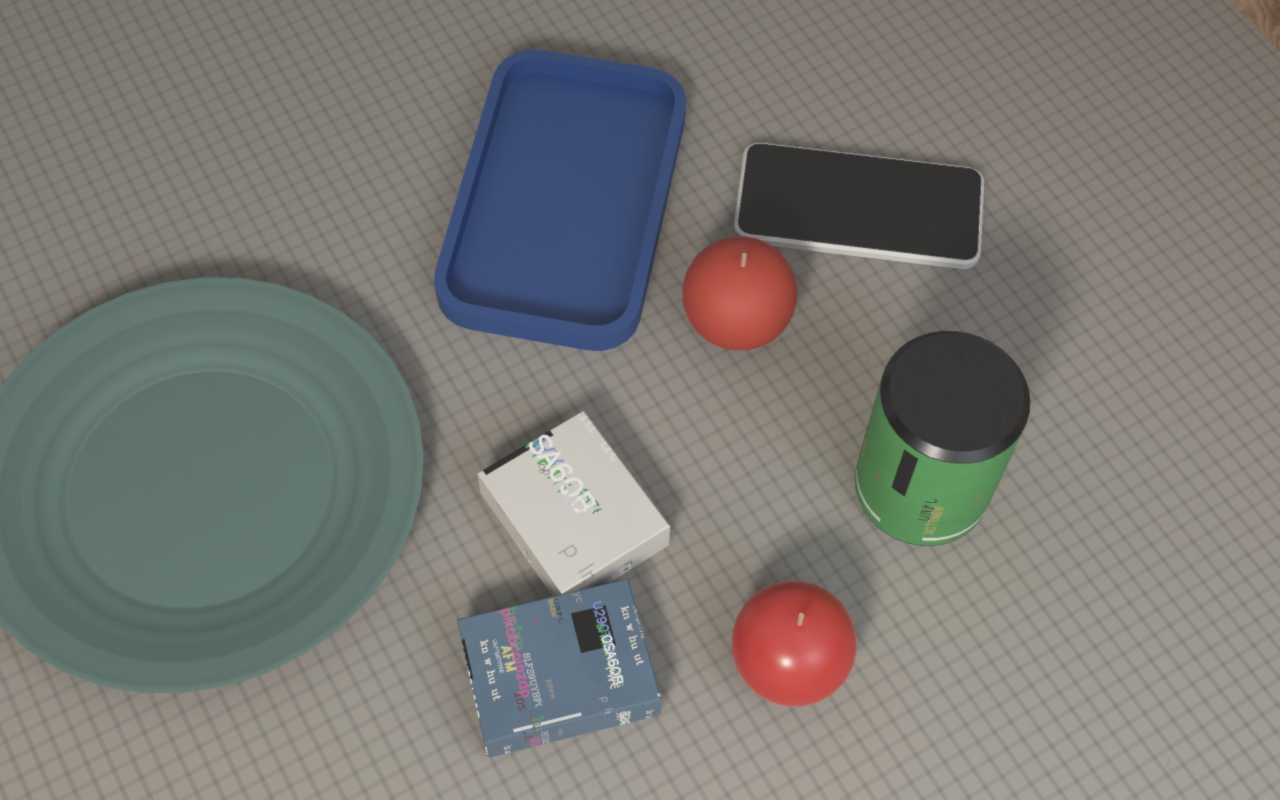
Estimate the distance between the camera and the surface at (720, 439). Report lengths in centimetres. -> Approximately 93.6cm.
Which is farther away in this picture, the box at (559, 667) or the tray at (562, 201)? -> The tray is deeper.
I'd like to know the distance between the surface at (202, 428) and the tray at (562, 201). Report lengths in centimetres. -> Straight line: 24.9cm.
